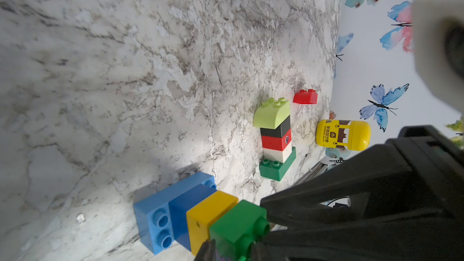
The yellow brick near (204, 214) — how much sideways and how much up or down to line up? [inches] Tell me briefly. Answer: I'd say 0.6 inches to the left and 0.2 inches up.
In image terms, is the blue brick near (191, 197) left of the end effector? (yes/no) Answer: Yes
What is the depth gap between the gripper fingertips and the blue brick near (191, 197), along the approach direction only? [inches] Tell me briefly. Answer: Roughly 1.5 inches.
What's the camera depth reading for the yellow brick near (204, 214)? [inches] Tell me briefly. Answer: Its depth is about 4.3 inches.
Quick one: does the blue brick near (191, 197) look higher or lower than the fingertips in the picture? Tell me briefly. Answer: The blue brick near (191, 197) is higher in the picture.
